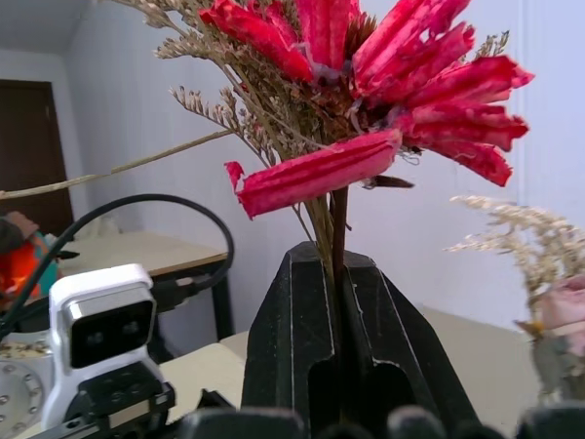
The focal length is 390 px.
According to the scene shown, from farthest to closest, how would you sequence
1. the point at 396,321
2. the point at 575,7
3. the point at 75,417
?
the point at 575,7, the point at 75,417, the point at 396,321

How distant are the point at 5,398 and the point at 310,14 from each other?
0.281 meters

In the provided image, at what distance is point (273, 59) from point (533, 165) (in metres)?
0.619

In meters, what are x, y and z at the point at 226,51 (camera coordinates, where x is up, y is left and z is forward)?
(0.037, 0.014, 0.084)

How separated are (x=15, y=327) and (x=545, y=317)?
313 millimetres

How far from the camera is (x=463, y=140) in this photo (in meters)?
0.072

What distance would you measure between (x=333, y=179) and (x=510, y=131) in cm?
3.4

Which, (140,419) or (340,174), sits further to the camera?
(140,419)

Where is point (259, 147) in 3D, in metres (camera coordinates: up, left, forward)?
(0.020, 0.009, 0.106)

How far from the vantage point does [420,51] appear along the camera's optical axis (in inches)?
2.86

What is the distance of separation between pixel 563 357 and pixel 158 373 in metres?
0.217

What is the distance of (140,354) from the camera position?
0.219 m

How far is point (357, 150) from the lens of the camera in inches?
2.65

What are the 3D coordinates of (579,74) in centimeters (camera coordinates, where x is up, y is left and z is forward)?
(20.0, -39.6, 52.3)

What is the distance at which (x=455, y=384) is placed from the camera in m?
0.060

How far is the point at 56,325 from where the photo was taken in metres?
0.189

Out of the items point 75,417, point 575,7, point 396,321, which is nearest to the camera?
point 396,321

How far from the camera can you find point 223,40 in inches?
3.37

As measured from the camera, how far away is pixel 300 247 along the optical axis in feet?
0.287

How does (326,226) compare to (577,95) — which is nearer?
(326,226)

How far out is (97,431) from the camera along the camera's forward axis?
0.595ft

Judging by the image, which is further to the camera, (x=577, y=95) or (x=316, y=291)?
(x=577, y=95)
